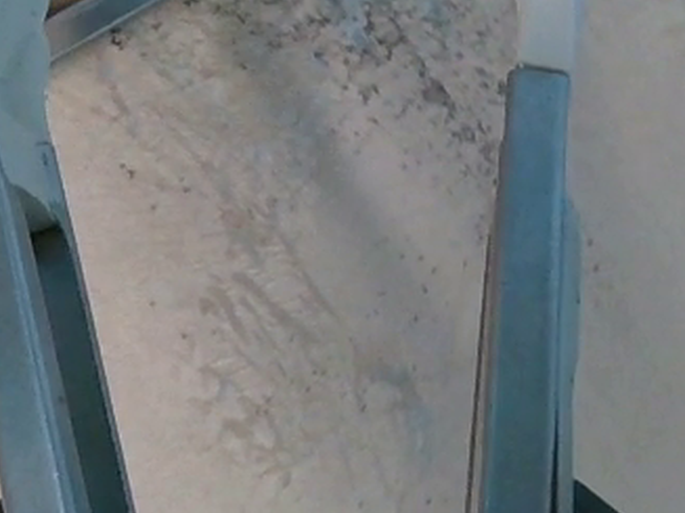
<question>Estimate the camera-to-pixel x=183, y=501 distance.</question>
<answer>27.1 centimeters</answer>
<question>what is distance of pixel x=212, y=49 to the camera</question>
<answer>27.4 centimeters</answer>
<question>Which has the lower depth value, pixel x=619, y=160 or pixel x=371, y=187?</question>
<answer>Pixel x=371, y=187</answer>
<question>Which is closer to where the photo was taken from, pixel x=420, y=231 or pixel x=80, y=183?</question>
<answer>Pixel x=80, y=183</answer>
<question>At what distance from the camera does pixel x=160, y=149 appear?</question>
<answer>26.5 centimeters</answer>
